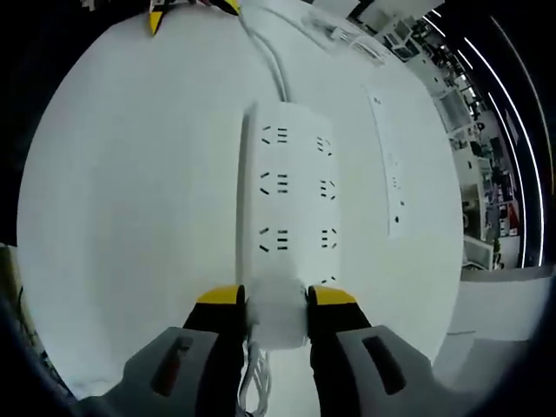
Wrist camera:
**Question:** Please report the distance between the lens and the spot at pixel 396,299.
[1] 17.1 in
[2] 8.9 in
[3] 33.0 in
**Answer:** [2] 8.9 in

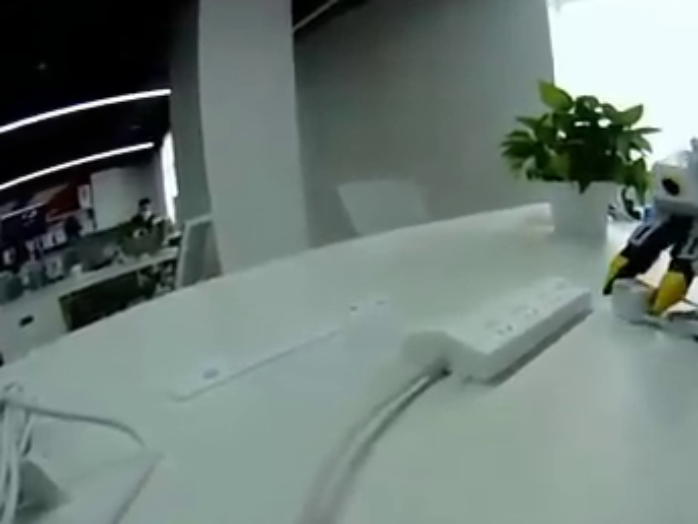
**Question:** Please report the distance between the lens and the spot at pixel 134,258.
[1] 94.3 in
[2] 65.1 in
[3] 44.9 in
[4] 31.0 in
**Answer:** [1] 94.3 in

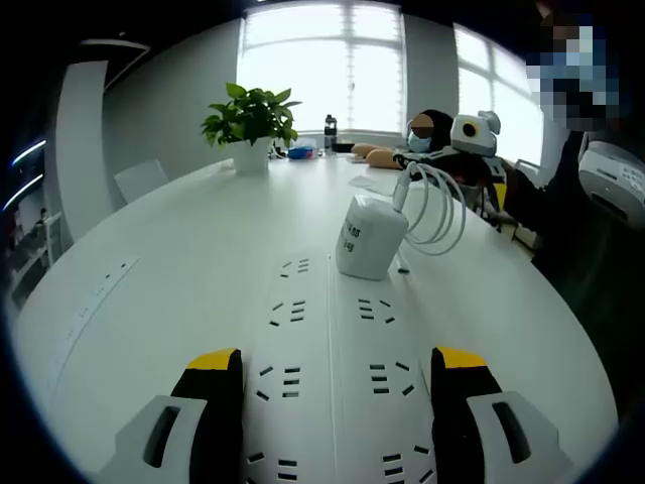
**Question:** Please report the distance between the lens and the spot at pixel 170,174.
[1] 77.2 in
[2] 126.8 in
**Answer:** [1] 77.2 in

